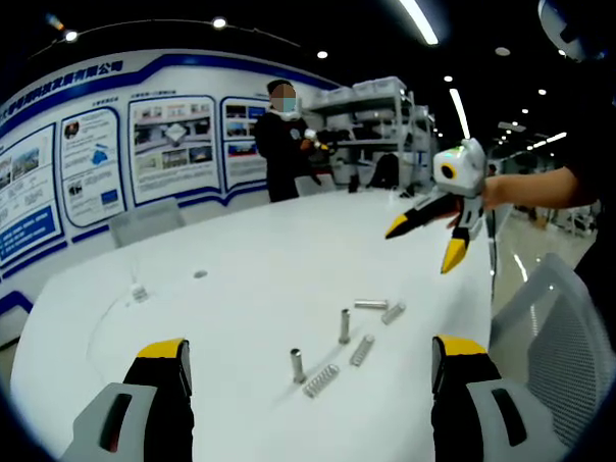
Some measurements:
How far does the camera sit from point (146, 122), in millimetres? 1432
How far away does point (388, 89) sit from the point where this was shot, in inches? 75.5
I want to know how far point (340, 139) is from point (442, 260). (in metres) 2.236
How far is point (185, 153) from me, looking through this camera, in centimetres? 182.2
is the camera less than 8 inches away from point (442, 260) No.
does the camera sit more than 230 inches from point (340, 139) No.
